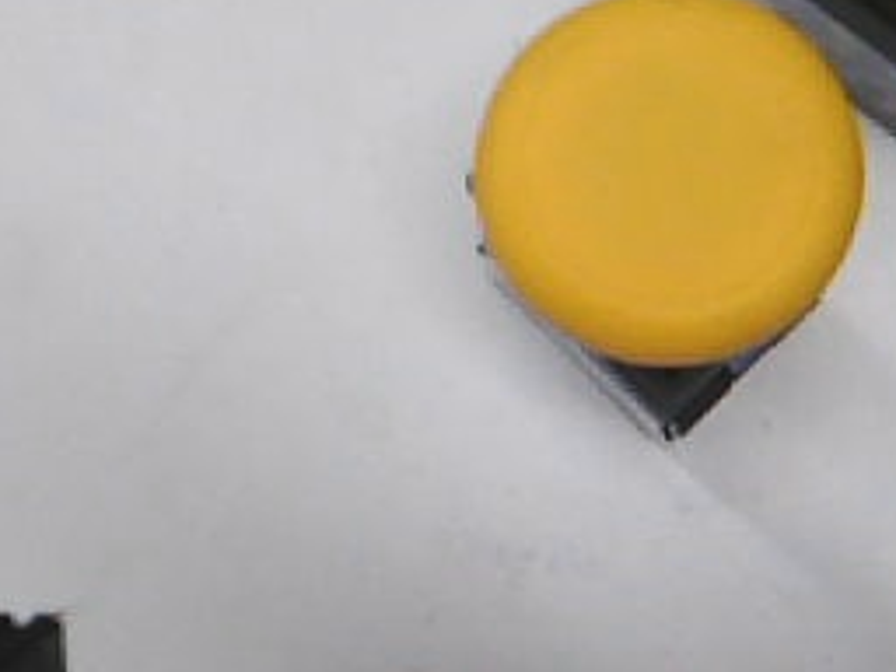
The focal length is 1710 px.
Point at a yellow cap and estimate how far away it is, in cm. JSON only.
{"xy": [666, 152], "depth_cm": 16.6}
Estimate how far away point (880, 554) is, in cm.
23.4
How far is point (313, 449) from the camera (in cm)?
23.5
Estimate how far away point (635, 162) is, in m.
0.17
